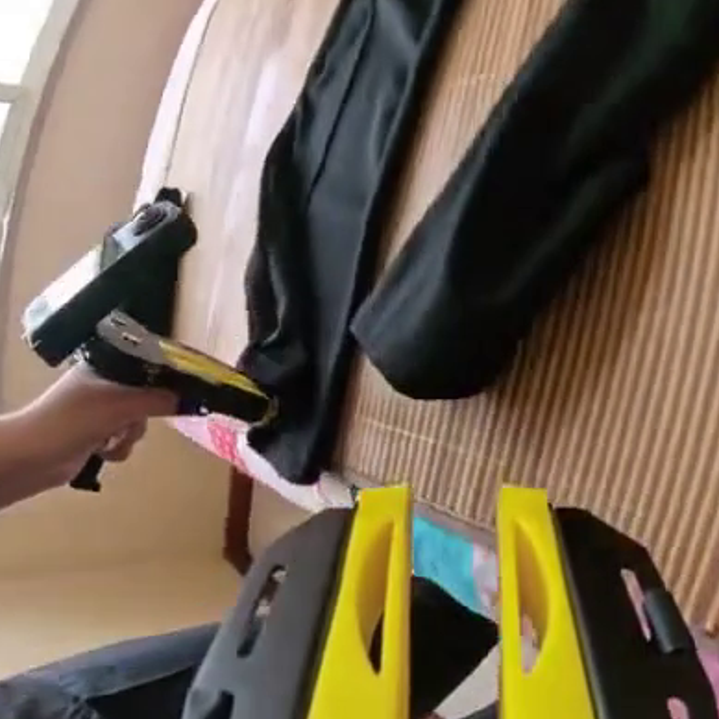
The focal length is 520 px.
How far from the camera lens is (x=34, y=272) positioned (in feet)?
4.082

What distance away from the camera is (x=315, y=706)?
6.3 centimetres

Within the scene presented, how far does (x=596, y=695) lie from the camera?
5.8 cm

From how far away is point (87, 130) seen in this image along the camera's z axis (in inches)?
49.68

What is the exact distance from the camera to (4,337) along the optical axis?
1.224 metres

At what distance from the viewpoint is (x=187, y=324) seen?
711 millimetres

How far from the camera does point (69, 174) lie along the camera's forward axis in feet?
4.112

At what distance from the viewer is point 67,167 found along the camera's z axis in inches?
49.12
